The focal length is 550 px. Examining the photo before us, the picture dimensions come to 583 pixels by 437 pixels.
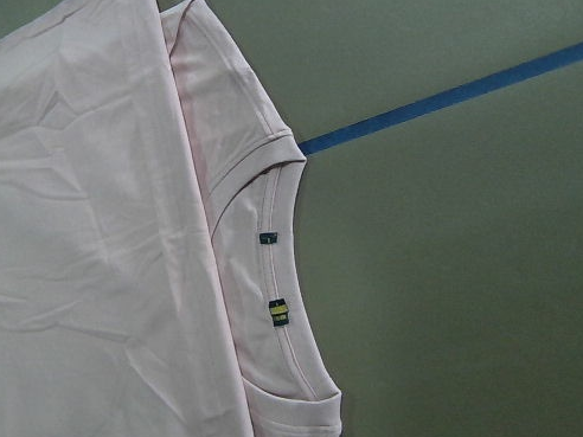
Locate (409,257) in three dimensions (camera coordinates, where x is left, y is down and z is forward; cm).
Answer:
(-7.3, 2.4, 34.4)

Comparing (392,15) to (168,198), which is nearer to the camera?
(392,15)

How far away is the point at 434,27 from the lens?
1.143 ft

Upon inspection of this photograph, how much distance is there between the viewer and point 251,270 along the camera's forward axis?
380mm

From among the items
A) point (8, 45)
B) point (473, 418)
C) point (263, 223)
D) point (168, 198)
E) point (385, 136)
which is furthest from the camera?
point (8, 45)

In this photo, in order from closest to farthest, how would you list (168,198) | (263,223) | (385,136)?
(385,136) < (263,223) < (168,198)

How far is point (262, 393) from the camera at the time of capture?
37.0cm

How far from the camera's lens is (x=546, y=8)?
0.33m

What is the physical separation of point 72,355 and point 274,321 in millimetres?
174

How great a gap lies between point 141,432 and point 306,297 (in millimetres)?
160

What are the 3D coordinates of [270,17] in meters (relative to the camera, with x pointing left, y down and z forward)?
(0.015, -0.145, 0.389)

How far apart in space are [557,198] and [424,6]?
0.15 m

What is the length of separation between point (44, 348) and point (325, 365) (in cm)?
23.4

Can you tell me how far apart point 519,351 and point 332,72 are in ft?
0.68

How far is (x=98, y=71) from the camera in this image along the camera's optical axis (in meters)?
0.44

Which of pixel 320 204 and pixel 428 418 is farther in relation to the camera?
pixel 320 204

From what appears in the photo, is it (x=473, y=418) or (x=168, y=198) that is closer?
(x=473, y=418)

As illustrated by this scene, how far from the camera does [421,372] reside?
33.7cm

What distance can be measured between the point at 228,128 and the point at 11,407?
11.43 inches

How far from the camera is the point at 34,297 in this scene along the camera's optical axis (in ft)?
1.46

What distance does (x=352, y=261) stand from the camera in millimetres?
357

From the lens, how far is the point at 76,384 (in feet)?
1.39

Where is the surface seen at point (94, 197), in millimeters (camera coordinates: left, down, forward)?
(157, -17, 432)
